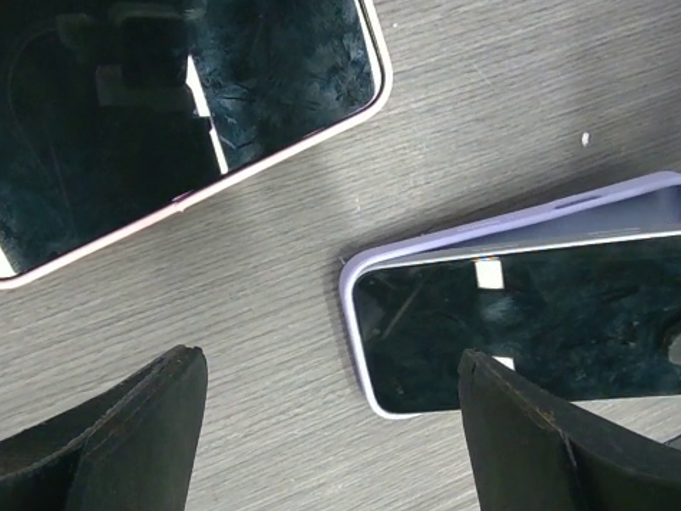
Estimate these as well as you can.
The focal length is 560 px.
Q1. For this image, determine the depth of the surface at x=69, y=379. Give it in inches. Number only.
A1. 7.8

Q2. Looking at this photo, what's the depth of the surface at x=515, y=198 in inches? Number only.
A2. 9.2

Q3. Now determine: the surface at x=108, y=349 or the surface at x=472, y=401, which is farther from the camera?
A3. surface at x=108, y=349

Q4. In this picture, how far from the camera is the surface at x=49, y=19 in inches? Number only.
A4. 6.2

